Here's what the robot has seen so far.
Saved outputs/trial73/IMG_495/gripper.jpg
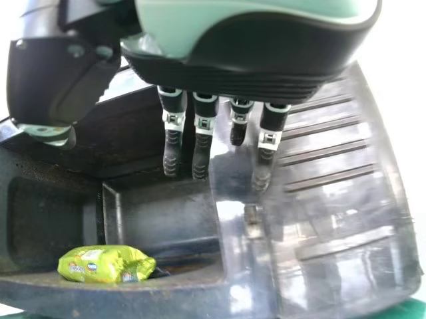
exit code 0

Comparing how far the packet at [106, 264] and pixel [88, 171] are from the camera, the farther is pixel [88, 171].
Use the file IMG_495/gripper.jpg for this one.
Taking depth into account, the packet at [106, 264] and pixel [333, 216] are 24.0 centimeters apart.
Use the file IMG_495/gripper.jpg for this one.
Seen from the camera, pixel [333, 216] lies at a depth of 14.4 centimeters.
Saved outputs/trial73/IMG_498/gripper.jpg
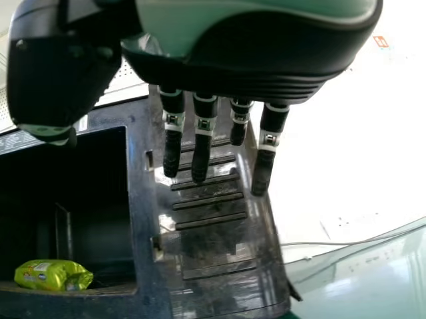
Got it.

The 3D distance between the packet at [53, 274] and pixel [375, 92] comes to 107.7 centimeters.
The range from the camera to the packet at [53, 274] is 25.2 centimeters.
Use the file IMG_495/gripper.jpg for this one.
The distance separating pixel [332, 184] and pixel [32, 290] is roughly 31.1 centimeters.
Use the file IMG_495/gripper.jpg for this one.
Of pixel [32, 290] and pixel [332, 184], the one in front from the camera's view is pixel [332, 184].
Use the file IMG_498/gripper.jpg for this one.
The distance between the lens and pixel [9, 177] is 32.6 centimeters.
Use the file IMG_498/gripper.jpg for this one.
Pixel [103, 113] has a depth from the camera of 27.9 centimeters.
